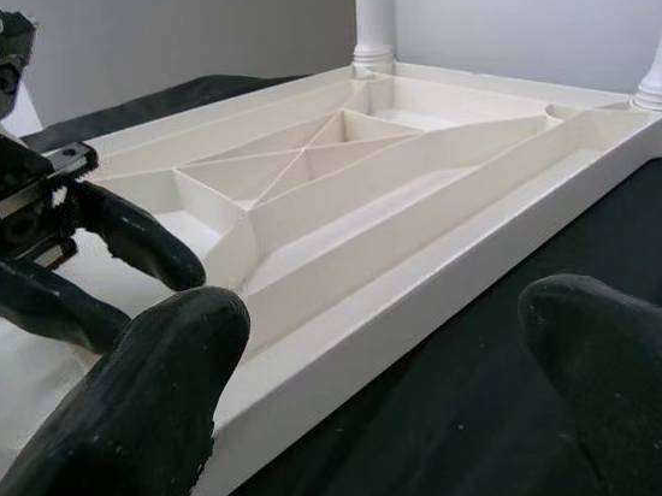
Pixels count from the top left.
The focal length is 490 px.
Prompt: Range to the spot at x=472, y=414, in centimeters?
Response: 18.1 cm.

Prompt: What is the distance between the spot at x=302, y=396 and the spot at x=312, y=390, measured point to point, in centimeters?
Response: 0.4 cm.

Prompt: How far from the camera would you say the spot at x=321, y=495 is, in centimeters?
Response: 16.1 cm.

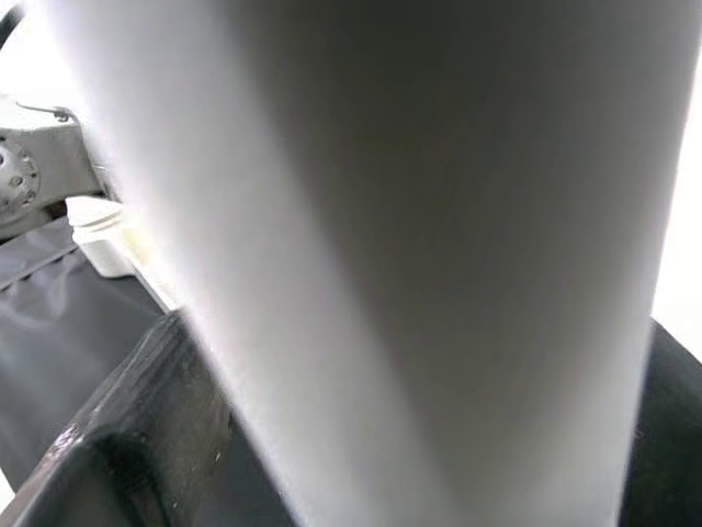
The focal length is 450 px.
Prompt: Range to the spot at x=487, y=220, in centimeters?
Response: 6.5 cm.

Prompt: What is the distance between the spot at x=659, y=435 and the spot at x=394, y=260, measured point to point, in centimeters?
Response: 4.6 cm.

Prompt: How far from the camera would you say the spot at x=420, y=232 is, in centimeters?
Response: 6.4 cm.

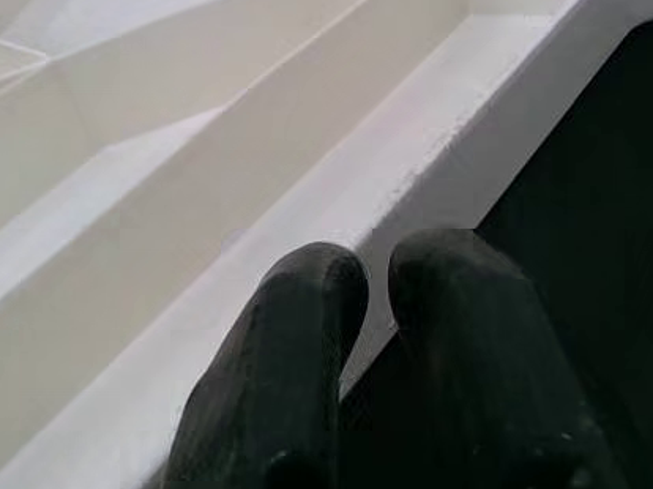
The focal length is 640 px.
Prompt: Range to the spot at x=85, y=144, in centimeters?
Response: 18.7 cm.

Prompt: What is the distance between the spot at x=85, y=144 and the spot at x=549, y=215, measured point to point, in centimeters?
Response: 13.1 cm.

Prompt: How far from the camera would you say the spot at x=306, y=76 is, in centimeters?
Response: 15.4 cm.

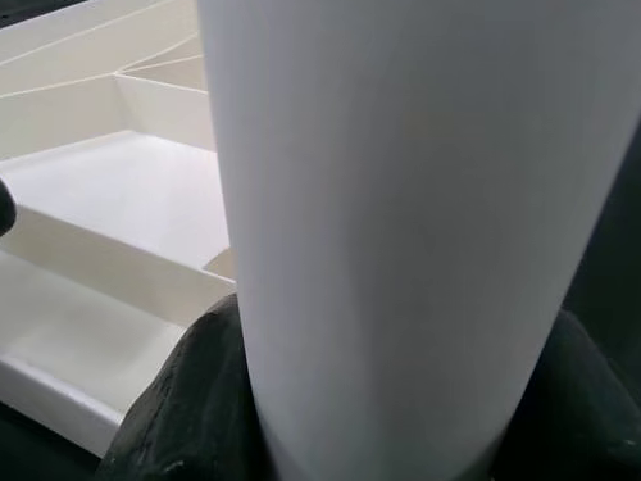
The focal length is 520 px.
Prompt: Range to the spot at x=568, y=266, in centimeters?
Response: 5.4 cm.

Prompt: What is the distance between the spot at x=289, y=480 and the spot at x=568, y=266, measured point to point, in centimeters?
Response: 4.2 cm.

Prompt: How far from the camera would you say the spot at x=481, y=449 is, in centimeters?
Response: 6.1 cm.

